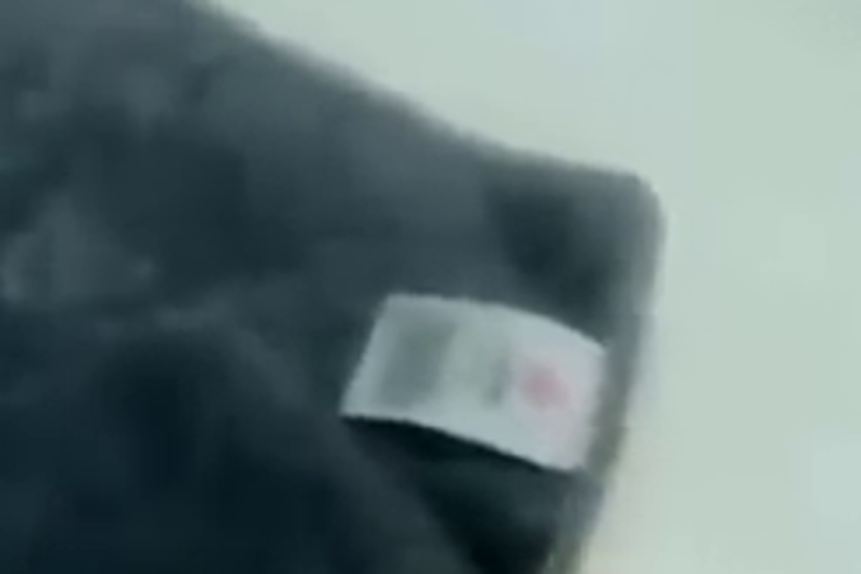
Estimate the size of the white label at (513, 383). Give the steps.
True size ≈ 4.9 cm
Edges: (368, 346), (595, 405)
Size in pixels = sqrt((595 - 368)^2 + (405 - 346)^2) = 235 px
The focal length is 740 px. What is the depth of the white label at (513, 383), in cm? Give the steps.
Depth = focal length * true size / size in pixels = 740 * 4.9 / 235 = 15.4 cm
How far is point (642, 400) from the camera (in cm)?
18.0
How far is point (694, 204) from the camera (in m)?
0.246
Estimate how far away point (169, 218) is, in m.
0.154
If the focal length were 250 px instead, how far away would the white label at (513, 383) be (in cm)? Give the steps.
Depth = focal length * true size / size in pixels = 250 * 4.9 / 235 = 5.2 cm
